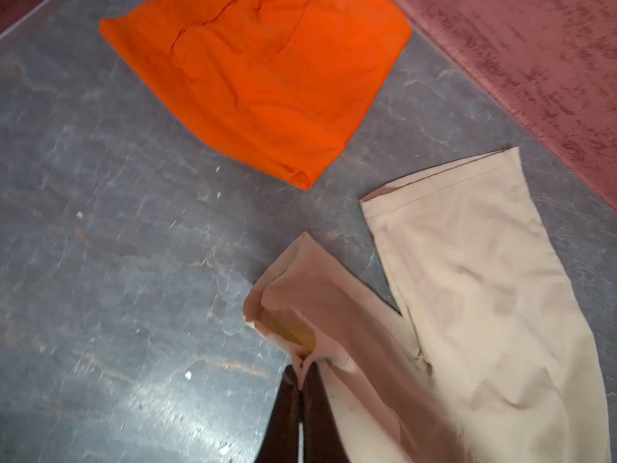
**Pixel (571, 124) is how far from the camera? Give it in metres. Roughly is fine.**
Around 0.44 m.

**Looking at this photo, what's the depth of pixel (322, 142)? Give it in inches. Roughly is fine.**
Estimated at 13 in.

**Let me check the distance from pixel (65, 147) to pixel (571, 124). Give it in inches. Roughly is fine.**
Around 28 in.

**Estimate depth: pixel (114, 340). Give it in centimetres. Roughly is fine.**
25 cm.

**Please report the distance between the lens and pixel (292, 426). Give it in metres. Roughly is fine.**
Maybe 0.07 m.

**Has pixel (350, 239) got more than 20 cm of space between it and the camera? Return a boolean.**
True

